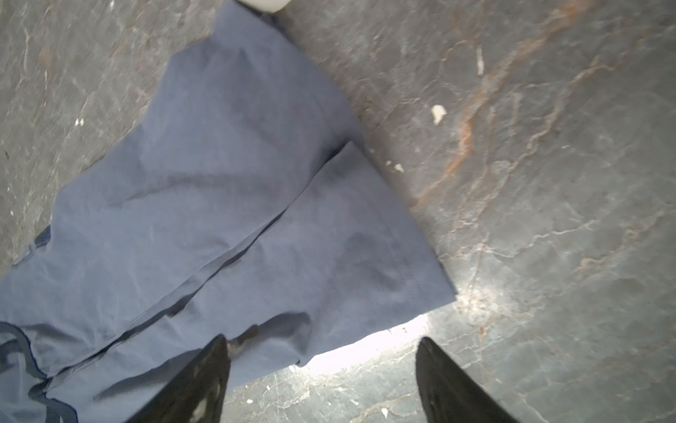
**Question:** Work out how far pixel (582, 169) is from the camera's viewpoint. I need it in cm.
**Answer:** 13.3cm

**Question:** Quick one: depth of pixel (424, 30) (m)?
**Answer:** 0.146m

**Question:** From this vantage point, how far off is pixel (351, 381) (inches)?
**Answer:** 7.4in

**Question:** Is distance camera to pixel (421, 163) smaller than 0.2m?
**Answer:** yes

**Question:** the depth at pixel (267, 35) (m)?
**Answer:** 0.172m

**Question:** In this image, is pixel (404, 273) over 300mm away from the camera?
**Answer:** no

